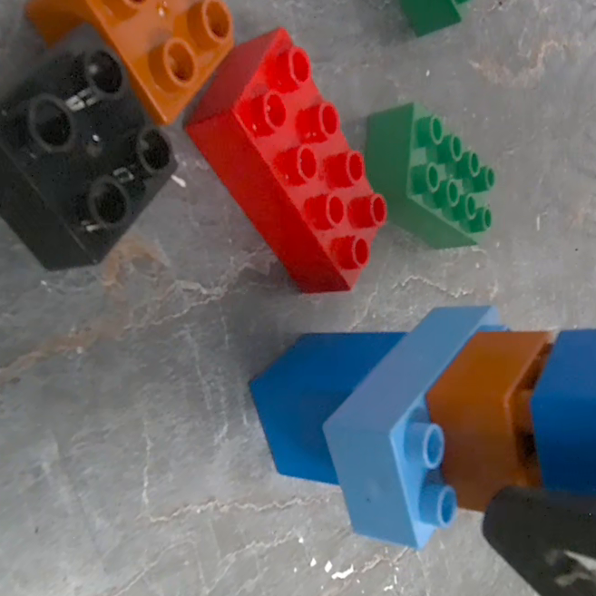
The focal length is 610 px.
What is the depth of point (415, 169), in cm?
21.3
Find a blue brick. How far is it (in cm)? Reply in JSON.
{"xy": [385, 442], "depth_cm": 13.7}
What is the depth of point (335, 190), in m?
0.182
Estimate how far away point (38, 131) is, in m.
0.105
